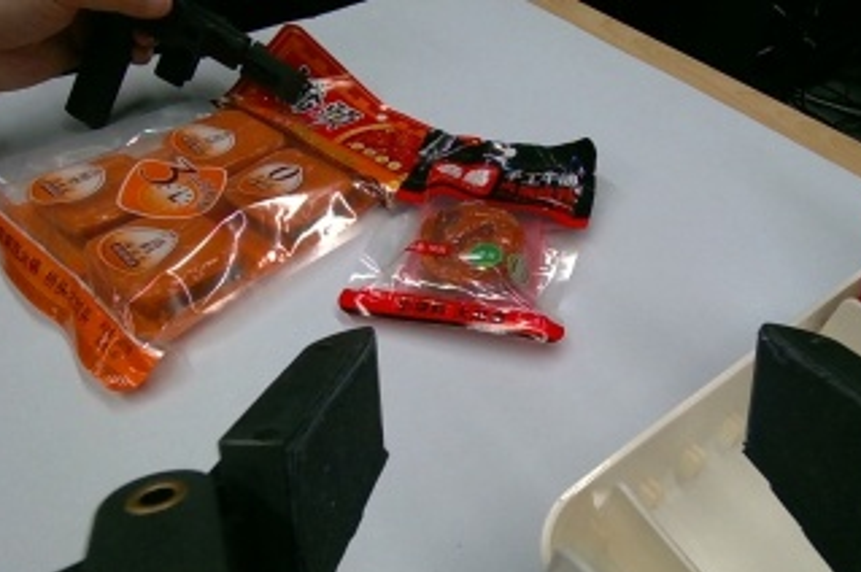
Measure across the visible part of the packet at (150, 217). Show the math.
Actual span ≈ 17.0 cm
Endpoints: (30, 304), (276, 128)
Span in the image = √((276 - 30)² + (304 - 128)²) = 302 px
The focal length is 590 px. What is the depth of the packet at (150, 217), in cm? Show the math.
Depth = focal length · actual span / span in the image = 590 · 17.0 / 302 = 33.2 cm
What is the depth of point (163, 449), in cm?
25.1
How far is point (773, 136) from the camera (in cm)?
42.3
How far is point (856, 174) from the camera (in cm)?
41.0
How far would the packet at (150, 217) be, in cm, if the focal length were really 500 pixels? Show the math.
Depth = focal length · actual span / span in the image = 500 · 17.0 / 302 = 28.1 cm
